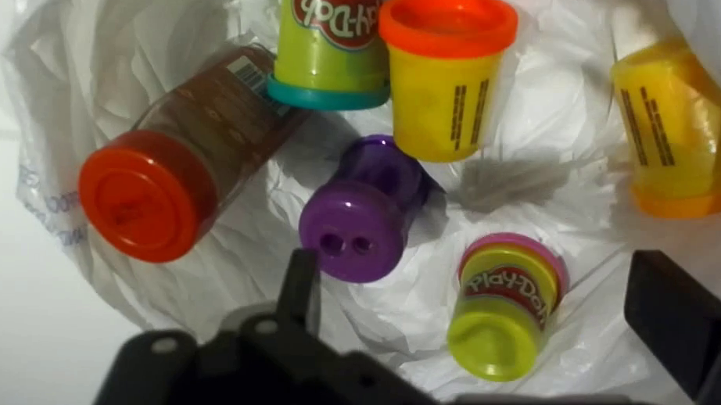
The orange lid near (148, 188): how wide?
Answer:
approximately 4.1cm
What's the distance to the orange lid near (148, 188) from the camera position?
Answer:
approximately 18.1cm
